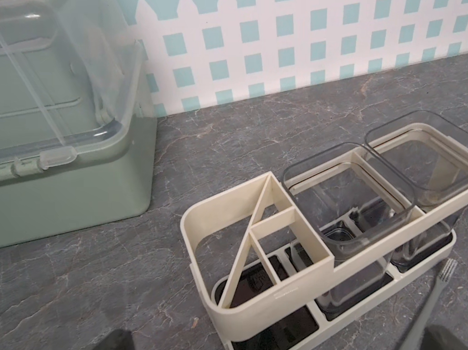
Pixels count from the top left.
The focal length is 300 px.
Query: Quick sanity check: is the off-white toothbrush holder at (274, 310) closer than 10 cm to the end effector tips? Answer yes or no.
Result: yes
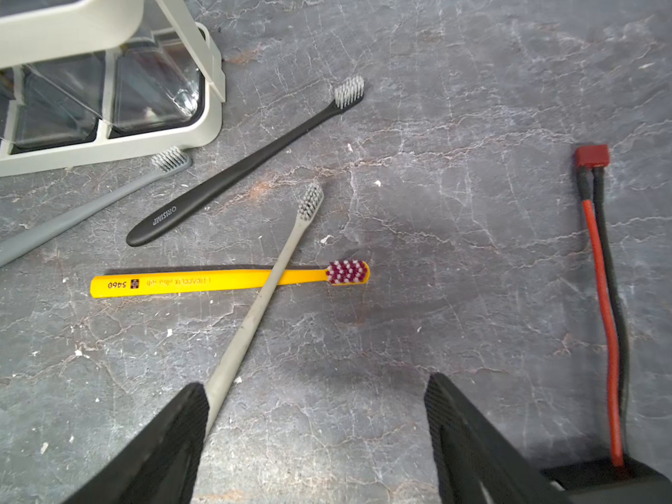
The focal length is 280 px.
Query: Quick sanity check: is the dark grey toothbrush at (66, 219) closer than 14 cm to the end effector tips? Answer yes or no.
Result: no
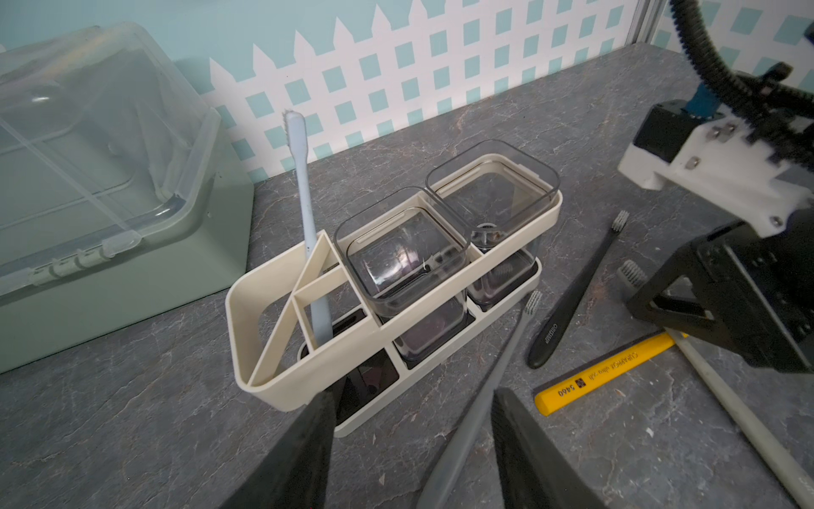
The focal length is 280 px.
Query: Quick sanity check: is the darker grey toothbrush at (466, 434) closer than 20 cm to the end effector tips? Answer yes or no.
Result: yes
